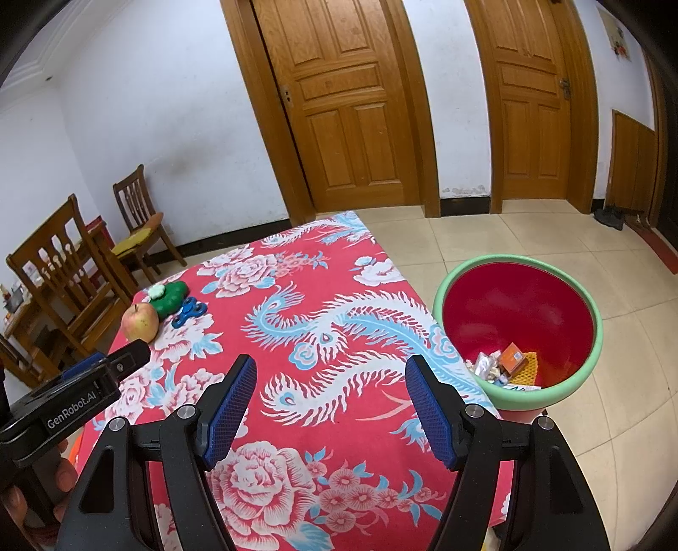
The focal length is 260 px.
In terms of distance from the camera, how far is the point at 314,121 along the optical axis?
4.841 feet

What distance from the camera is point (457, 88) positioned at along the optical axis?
97.7 centimetres

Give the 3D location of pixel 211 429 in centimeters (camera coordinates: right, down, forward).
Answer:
(-3.9, 4.4, 6.9)

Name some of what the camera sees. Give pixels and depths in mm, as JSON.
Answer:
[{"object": "trash bin", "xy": [519, 335], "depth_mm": 405}]

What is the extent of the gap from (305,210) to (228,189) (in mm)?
565

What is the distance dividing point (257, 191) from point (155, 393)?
1556 mm

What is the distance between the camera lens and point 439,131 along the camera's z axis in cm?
117.5

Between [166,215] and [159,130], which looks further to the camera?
[166,215]

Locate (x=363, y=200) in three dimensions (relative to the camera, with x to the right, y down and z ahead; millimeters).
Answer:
(216, -641, 1795)

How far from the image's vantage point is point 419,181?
1559 millimetres

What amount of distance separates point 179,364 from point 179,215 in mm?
1886

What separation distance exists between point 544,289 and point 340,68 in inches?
64.68

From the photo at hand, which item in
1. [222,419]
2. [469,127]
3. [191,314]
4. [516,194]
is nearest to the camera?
[222,419]

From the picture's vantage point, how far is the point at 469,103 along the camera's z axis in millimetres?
1019

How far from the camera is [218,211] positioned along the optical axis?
1721mm

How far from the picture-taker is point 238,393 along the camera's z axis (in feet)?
0.306

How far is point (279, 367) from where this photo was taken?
275mm
